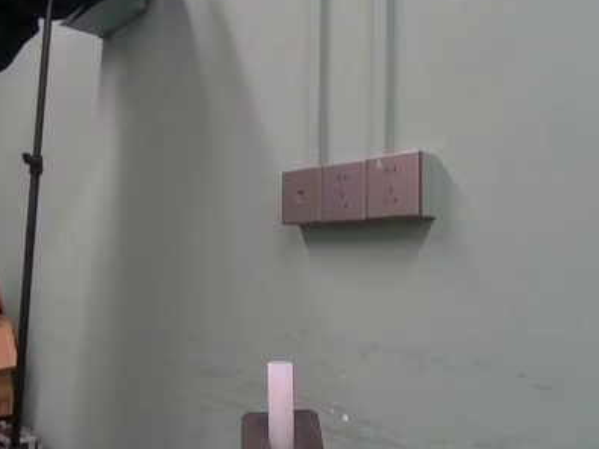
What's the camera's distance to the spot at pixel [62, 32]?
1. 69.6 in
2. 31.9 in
1. 69.6 in
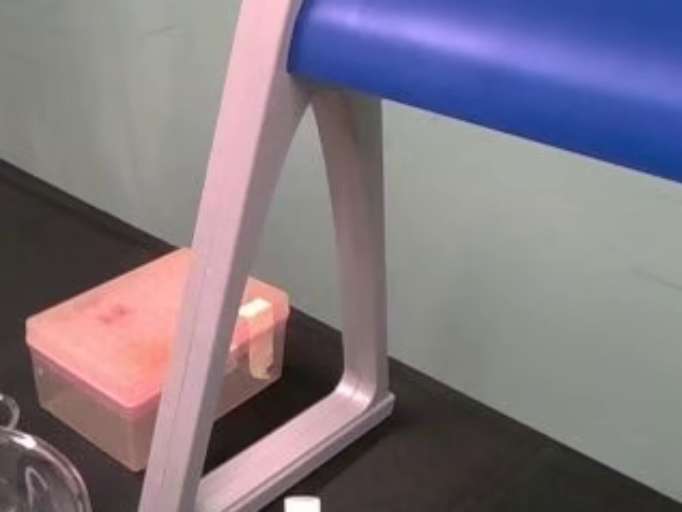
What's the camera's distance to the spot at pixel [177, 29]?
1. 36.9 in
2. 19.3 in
1. 36.9 in
